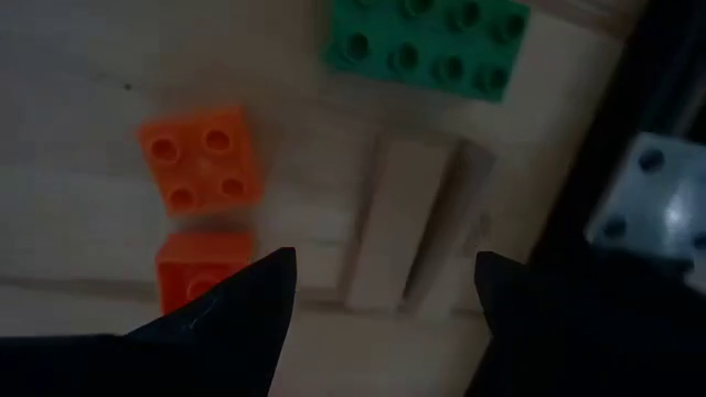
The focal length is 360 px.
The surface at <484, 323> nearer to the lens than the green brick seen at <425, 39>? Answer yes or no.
no
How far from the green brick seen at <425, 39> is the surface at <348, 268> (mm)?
~100 mm
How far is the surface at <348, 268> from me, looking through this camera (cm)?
~16.3 cm
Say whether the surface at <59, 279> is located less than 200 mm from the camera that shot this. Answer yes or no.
yes
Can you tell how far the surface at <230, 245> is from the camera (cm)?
~13.5 cm
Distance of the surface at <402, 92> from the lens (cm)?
~13.6 cm
